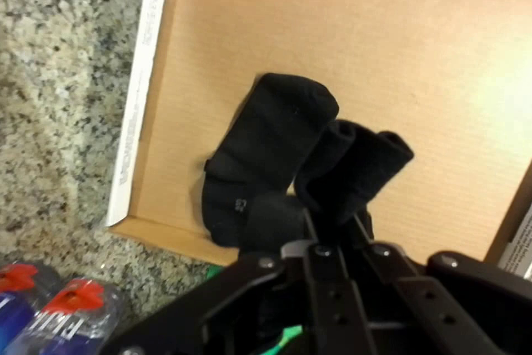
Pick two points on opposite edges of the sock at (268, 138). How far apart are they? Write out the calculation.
True size ≈ 17.4 cm
Edges: (208, 230), (309, 79)
Apparent size = √((309 - 208)² + (230 - 79)²) = 182 px
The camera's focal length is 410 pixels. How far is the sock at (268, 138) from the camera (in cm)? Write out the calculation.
Depth = focal length · true size / apparent size = 410 · 17.4 / 182 = 39.2 cm
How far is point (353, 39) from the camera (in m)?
0.366
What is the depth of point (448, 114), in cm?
38.4
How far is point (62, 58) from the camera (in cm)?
38.5
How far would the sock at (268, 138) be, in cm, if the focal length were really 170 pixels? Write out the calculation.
Depth = focal length · true size / apparent size = 170 · 17.4 / 182 = 16.3 cm
